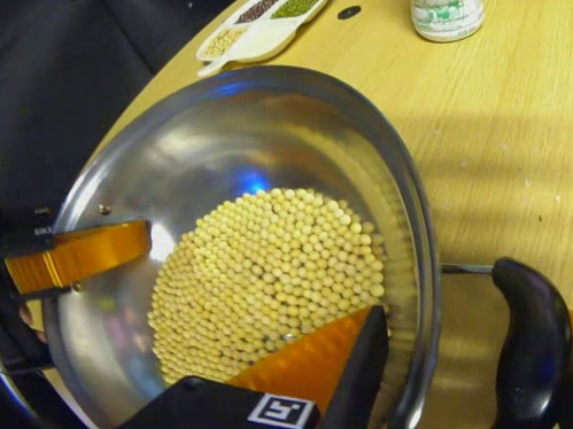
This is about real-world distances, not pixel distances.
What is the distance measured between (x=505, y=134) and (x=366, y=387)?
7.52 inches

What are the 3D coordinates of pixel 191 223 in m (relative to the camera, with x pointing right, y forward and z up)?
(-0.073, 0.276, -0.010)

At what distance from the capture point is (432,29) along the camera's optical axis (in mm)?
256

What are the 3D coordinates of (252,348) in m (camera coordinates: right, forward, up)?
(-0.027, 0.204, -0.086)

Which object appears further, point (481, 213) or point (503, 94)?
point (503, 94)

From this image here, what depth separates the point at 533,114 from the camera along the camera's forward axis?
0.625ft

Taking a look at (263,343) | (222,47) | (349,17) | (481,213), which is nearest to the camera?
(481,213)

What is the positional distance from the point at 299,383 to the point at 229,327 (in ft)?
0.429

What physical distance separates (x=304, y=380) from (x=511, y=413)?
5.6 cm

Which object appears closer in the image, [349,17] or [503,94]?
[503,94]

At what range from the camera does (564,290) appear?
138 mm

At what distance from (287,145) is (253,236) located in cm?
7.2

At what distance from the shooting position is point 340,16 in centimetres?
36.6

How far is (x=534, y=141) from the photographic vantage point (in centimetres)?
18.2

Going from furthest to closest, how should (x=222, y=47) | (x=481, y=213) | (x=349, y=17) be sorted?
(x=222, y=47), (x=349, y=17), (x=481, y=213)

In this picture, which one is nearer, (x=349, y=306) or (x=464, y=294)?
(x=464, y=294)

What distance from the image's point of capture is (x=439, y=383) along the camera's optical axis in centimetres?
15.6

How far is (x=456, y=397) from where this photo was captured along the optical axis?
5.82 inches

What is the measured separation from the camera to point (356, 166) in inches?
7.12

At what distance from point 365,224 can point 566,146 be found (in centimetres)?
13.4

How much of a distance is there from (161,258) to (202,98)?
135 mm

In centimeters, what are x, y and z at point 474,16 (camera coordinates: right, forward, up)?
(14.5, 23.7, 19.0)

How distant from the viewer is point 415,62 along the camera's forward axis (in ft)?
0.884
